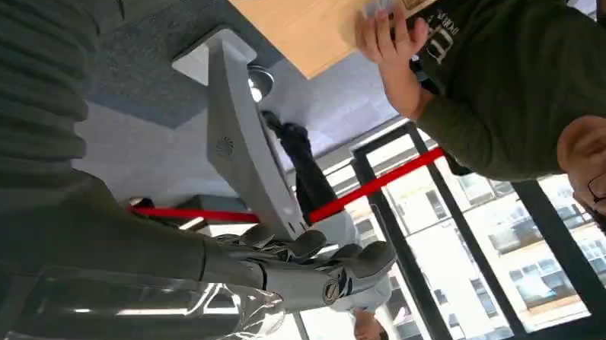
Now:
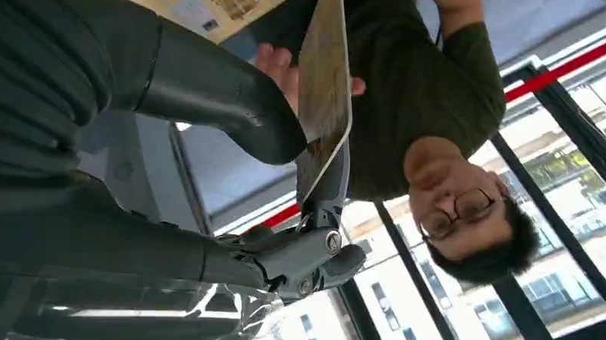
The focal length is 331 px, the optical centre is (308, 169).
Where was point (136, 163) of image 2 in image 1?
[238, 147]
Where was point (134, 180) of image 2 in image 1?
[237, 164]
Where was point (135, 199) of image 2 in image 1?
[239, 183]
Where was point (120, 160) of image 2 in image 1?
[221, 144]
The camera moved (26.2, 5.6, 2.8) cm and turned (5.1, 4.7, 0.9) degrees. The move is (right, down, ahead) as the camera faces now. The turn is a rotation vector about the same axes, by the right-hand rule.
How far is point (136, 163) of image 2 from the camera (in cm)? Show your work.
Match in image 1: (238, 147)
Lens distortion: small
With the camera's turn undone = (238, 147) rotated by (-5.1, -4.7, -0.9) degrees = (209, 178)
Parallax in x = 209 - 136 = 73 px
Pixels from centre = 209 - 308 = -99 px
Depth = (focal length × move right - pixels from centre × move ahead) / parallax = (331 × 26.2 - (-99) × 2.8) / 73 = (8672.2 - (-277.2)) / 73 = 8949.4 / 73 = 122.6 cm
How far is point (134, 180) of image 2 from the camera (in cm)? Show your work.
Match in image 1: (237, 164)
Lens distortion: small
With the camera's turn undone = (237, 164) rotated by (-5.1, -4.7, -0.9) degrees = (208, 195)
Parallax in x = 208 - 134 = 74 px
Pixels from centre = 208 - 308 = -100 px
Depth = (focal length × move right - pixels from centre × move ahead) / parallax = (331 × 26.2 - (-100) × 2.8) / 74 = (8672.2 - (-280)) / 74 = 8952.2 / 74 = 121.0 cm
